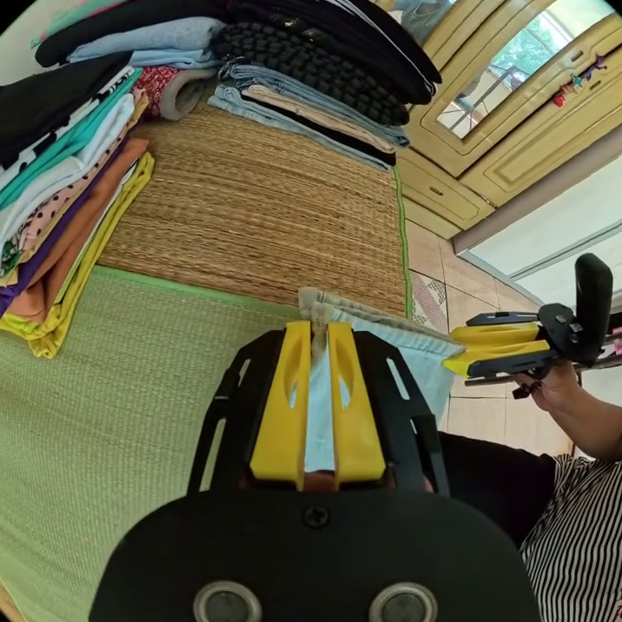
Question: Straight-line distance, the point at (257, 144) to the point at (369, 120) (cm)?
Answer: 24.9 cm

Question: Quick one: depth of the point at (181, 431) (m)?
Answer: Around 0.267 m.

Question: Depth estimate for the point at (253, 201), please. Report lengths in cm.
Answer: Maybe 40.5 cm.

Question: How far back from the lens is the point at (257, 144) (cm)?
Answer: Roughly 45.4 cm.

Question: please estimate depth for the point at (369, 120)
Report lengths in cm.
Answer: I'd estimate 43.8 cm.

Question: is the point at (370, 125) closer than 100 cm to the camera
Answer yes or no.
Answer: yes

